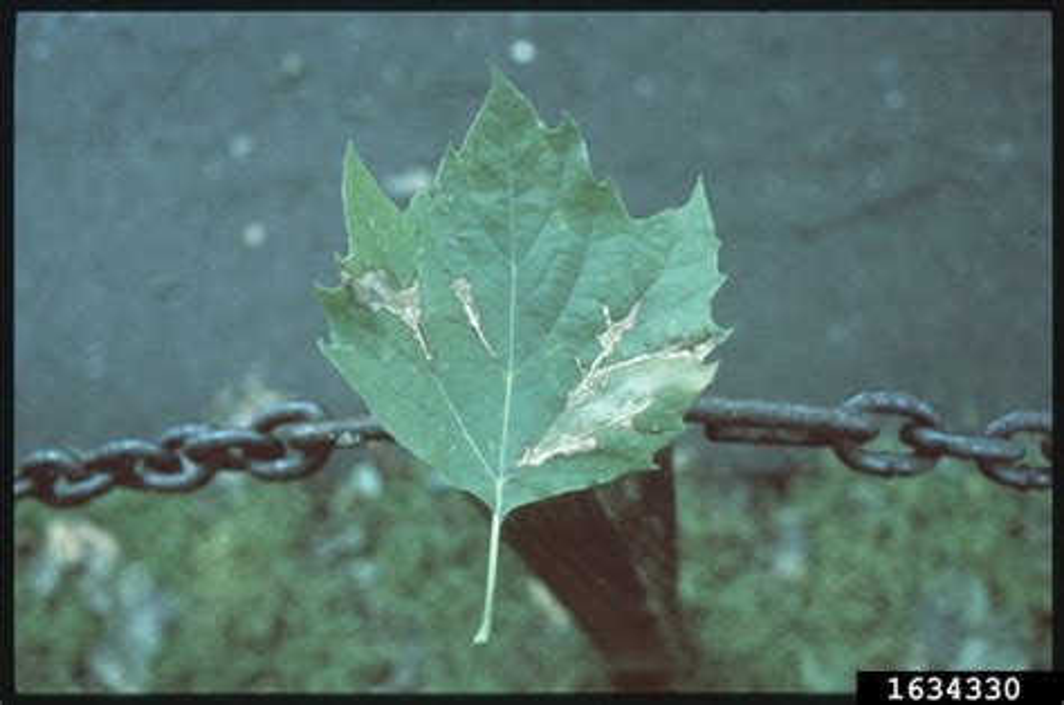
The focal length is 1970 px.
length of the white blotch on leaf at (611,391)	4 in
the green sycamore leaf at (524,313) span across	6 in
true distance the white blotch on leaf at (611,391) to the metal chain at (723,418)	4 in
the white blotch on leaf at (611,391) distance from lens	31 in
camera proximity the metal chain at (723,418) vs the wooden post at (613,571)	The metal chain
